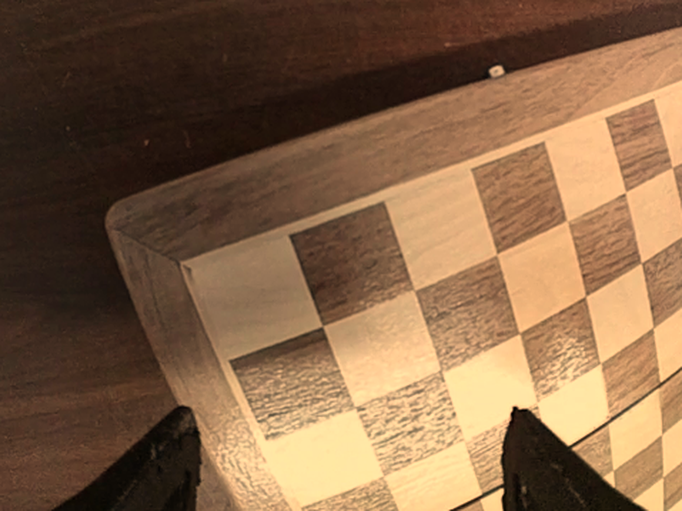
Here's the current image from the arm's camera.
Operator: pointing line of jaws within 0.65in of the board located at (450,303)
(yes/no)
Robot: No.
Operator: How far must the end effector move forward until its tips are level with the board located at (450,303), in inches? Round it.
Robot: 2
